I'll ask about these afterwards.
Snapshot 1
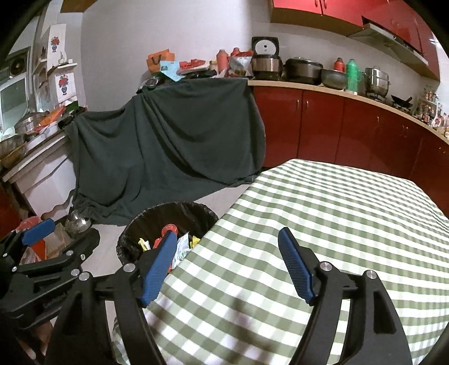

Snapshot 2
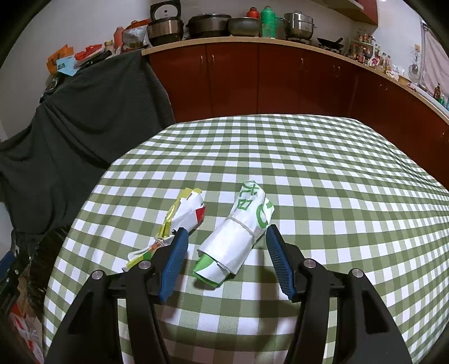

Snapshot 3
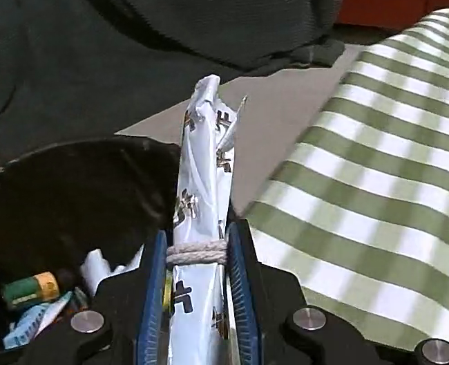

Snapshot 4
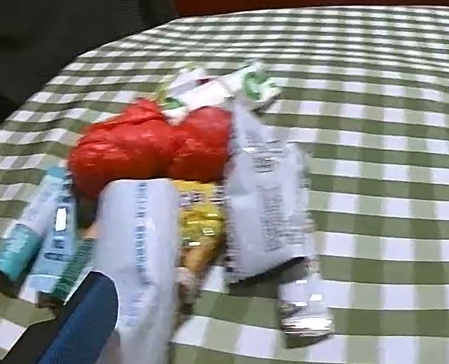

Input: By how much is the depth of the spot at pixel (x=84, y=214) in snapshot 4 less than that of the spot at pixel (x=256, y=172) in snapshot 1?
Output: 118.9 cm.
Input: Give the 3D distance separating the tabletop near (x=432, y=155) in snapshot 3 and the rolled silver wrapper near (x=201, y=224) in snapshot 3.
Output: 14.1 cm.
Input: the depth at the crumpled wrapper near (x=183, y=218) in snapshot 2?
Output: 13.6 cm.
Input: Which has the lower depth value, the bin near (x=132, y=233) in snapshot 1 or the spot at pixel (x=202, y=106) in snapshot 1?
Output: The bin near (x=132, y=233) in snapshot 1.
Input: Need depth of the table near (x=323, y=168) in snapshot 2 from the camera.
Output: 20.0 cm.
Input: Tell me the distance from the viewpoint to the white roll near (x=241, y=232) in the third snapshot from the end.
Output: 11.4 cm.
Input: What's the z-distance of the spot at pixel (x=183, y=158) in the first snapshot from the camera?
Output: 138.0 cm.
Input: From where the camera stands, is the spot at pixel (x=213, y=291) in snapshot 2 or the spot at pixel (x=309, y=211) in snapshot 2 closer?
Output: The spot at pixel (x=213, y=291) in snapshot 2.
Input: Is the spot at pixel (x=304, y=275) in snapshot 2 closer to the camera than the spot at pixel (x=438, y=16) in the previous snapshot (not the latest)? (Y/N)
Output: Y.
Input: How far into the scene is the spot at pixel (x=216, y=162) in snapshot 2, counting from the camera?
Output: 21.3 cm.
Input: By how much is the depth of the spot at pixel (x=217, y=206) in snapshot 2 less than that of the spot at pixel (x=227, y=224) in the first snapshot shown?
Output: 9.5 cm.
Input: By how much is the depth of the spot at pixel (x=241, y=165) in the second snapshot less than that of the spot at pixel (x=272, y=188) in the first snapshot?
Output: 12.1 cm.
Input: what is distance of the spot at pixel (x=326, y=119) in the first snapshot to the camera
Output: 104.7 cm.
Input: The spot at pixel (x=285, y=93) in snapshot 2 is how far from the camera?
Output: 110.6 cm.
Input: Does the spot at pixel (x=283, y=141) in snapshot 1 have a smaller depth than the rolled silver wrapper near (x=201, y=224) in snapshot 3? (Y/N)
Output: N.
